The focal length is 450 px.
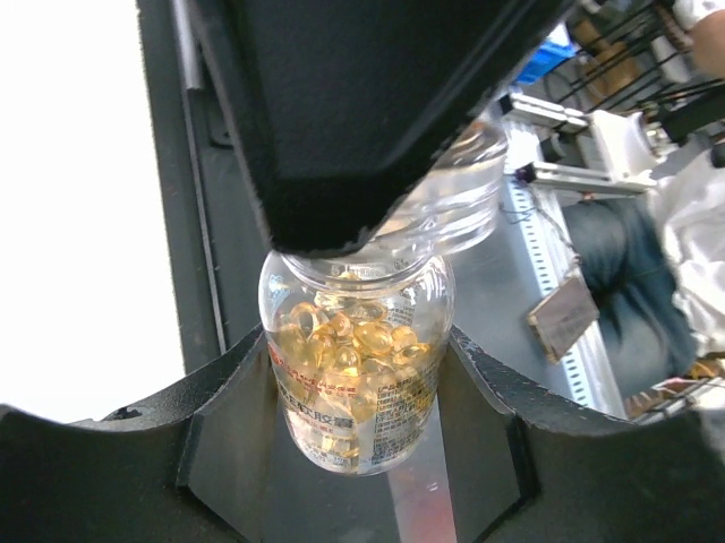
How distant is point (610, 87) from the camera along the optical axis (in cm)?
255.5

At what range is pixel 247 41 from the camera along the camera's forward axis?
0.045 meters

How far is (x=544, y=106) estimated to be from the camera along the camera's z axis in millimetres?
769

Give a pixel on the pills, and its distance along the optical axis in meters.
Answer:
(351, 345), 0.103 meters

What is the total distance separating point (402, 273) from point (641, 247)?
95.3 cm

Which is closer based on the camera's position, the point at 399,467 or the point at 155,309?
the point at 155,309

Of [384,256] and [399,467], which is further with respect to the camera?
[399,467]

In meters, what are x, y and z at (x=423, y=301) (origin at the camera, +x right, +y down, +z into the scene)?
(0.014, 0.006, 0.106)

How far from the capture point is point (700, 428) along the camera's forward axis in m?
0.035

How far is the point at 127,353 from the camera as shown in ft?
1.071

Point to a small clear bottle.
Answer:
(365, 436)

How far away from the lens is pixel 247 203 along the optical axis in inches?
16.42

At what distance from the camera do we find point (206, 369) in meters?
0.100

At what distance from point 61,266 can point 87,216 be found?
0.144 feet

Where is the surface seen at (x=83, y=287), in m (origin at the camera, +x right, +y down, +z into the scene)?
(-0.206, 0.007, 0.323)

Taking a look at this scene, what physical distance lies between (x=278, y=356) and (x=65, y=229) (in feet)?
0.980

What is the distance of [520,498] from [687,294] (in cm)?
96.0

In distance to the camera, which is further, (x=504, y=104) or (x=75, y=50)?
(x=504, y=104)

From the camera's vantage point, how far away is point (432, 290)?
108 mm
